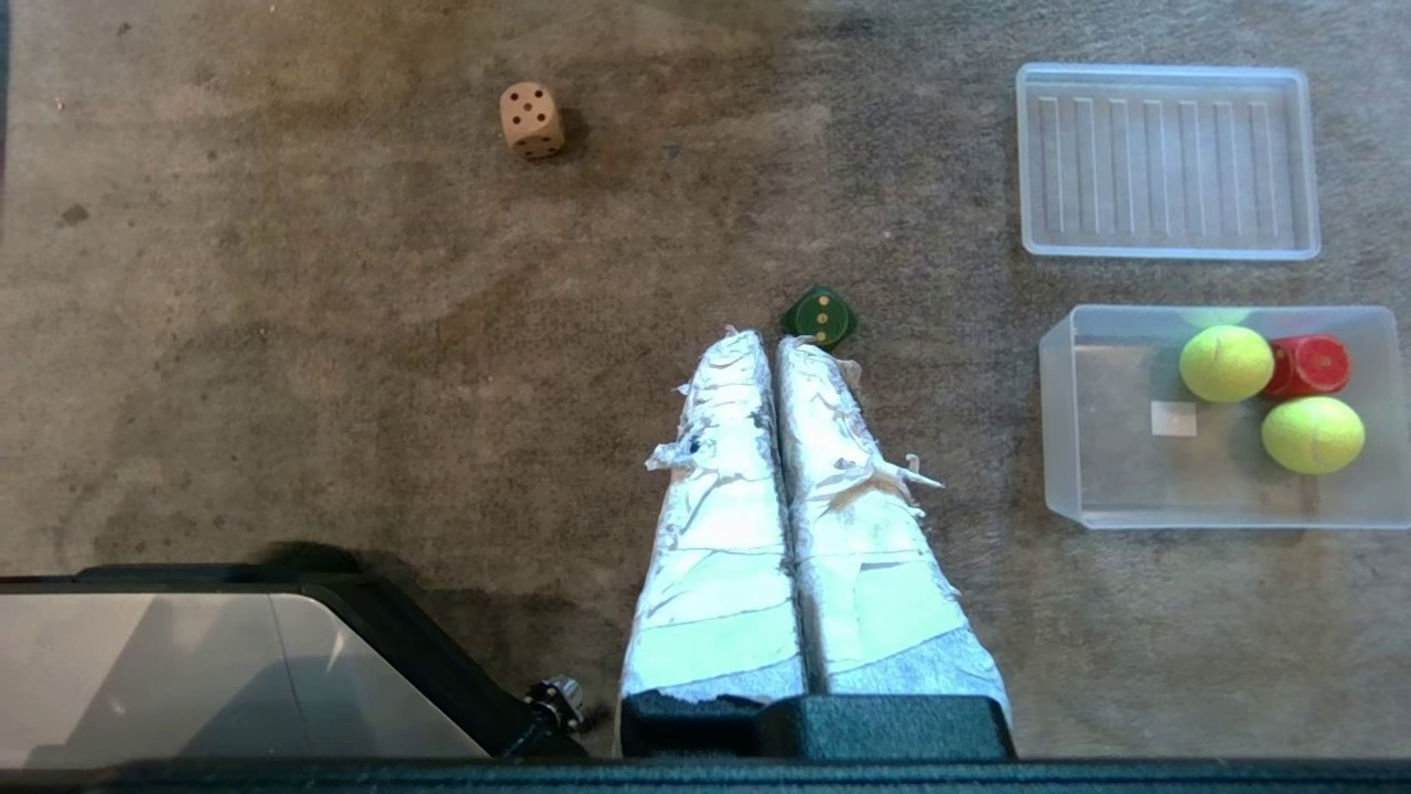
Question: Grasp planning: width of the beige die at (532, 119)?
(A) 5 cm
(B) 3 cm
Answer: A

Question: Compute the norm of the vector from the beige die at (532, 119) to the red die at (1307, 365).
(A) 131 cm
(B) 71 cm
Answer: B

Question: How far does the dark green die at (821, 318) lie from the point of view of this shot?
(A) 109 cm
(B) 60 cm
Answer: B

